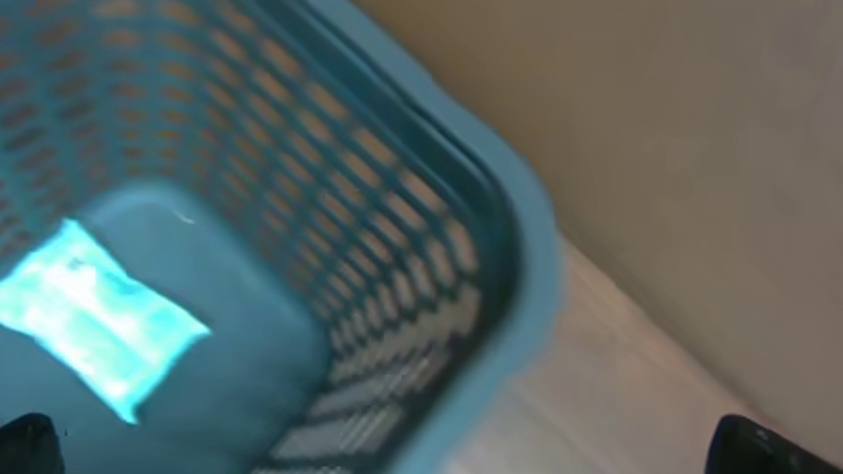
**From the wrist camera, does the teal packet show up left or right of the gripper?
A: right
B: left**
B: left

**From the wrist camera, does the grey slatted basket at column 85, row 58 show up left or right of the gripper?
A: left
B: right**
A: left

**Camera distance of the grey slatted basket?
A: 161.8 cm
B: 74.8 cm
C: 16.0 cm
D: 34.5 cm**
D: 34.5 cm

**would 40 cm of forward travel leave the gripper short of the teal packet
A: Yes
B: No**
B: No

